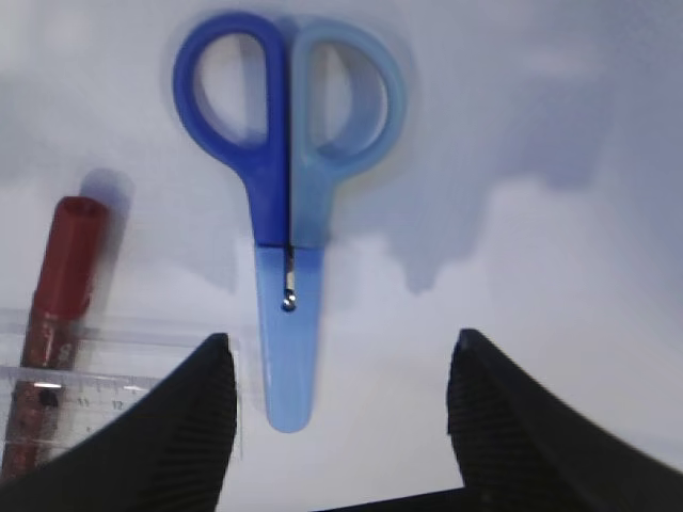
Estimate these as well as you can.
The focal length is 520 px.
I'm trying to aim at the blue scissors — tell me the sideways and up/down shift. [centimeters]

Move the gripper 1.1 cm left and 3.2 cm up.

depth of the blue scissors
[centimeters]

Estimated at 13.0 cm.

